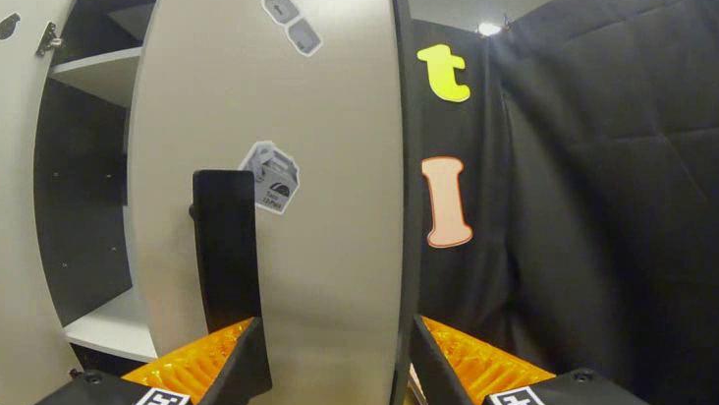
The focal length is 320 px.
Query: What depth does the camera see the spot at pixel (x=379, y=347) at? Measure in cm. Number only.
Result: 32.0
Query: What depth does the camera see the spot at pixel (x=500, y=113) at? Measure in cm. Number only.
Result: 107.9
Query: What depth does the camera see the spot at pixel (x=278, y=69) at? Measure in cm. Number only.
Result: 26.5
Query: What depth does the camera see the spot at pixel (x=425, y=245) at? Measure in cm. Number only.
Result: 93.6
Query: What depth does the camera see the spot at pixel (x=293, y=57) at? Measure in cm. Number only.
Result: 26.9
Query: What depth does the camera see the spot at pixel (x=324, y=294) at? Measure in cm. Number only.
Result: 29.5
